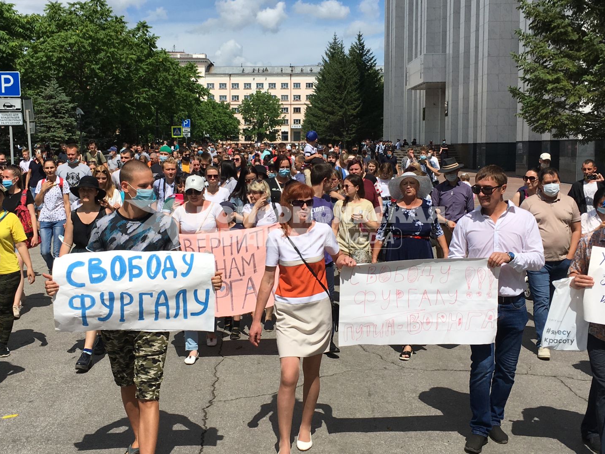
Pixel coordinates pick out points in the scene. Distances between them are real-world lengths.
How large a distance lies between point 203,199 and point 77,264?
2597 mm

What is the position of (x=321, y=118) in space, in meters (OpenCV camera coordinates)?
(2.01, -11.72, 73.15)

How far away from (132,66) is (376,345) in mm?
40493

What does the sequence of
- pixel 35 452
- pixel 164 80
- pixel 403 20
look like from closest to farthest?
pixel 35 452
pixel 164 80
pixel 403 20

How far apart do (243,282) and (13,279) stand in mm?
2405

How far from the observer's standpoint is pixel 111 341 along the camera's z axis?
440 cm

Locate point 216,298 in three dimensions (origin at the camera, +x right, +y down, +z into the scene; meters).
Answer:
(-0.96, 0.79, 7.50)

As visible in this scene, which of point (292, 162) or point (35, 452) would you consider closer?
point (35, 452)

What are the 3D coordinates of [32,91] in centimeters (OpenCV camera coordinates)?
(-1730, -870, 4269)

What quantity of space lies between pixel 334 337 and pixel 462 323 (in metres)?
3.19

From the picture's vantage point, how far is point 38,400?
5677 millimetres

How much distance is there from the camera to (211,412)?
541cm

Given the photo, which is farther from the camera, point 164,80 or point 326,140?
point 326,140

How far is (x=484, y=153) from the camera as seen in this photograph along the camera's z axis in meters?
39.1

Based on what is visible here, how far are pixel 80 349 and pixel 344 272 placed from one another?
3.77m

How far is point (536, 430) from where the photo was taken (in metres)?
5.10

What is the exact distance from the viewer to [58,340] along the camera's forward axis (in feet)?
25.0

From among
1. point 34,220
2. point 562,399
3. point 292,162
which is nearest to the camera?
point 562,399

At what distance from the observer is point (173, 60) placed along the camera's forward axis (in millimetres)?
54570

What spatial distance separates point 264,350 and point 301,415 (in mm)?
1942

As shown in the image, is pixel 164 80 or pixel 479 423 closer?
pixel 479 423

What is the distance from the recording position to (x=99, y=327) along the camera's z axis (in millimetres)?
4436

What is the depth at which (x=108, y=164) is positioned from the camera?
19.2 meters
